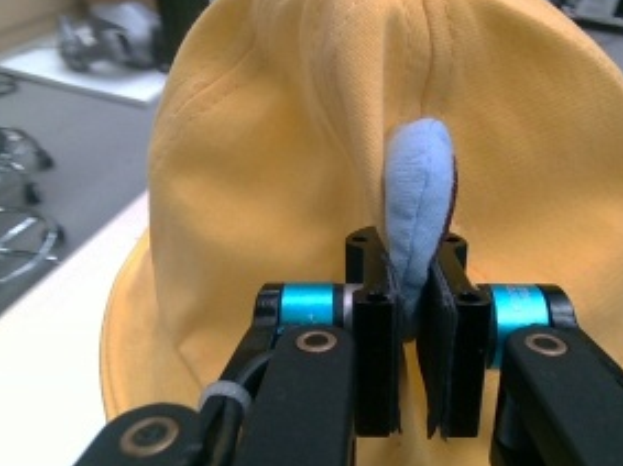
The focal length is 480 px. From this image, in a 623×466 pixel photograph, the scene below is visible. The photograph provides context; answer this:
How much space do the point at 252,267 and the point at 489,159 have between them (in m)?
0.085

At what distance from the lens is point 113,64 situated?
2.426 metres

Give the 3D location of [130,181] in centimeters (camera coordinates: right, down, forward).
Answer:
(-63.4, -18.2, 175.9)

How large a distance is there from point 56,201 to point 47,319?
1.301m

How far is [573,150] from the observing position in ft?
0.468

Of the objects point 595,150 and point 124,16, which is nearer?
point 595,150

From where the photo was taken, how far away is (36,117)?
2.116 meters

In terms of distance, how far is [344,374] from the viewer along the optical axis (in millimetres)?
63

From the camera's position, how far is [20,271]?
4.283 ft

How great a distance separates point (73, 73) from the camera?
2370 millimetres

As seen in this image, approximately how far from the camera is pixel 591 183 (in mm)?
146

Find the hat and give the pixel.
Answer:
[274, 146]

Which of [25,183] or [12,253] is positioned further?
[25,183]

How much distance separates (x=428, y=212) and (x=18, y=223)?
5.340 ft

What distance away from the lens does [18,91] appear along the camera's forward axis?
2.300 m

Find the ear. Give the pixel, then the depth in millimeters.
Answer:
[419, 201], 96 millimeters

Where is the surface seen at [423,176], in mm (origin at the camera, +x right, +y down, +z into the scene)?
(23, -11, 96)

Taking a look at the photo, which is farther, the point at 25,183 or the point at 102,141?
the point at 102,141

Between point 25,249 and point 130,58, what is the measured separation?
125.8 centimetres
